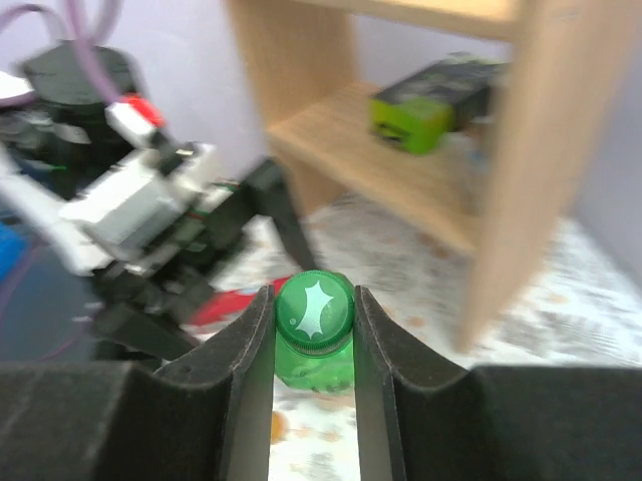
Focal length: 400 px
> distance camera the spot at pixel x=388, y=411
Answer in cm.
6.5 centimetres
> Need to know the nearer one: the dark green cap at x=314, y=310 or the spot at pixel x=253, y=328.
the spot at pixel x=253, y=328
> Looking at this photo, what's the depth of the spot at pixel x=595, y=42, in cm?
30.3 centimetres
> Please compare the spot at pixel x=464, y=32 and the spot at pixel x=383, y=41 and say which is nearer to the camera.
the spot at pixel x=464, y=32
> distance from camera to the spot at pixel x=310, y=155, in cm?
54.5 centimetres
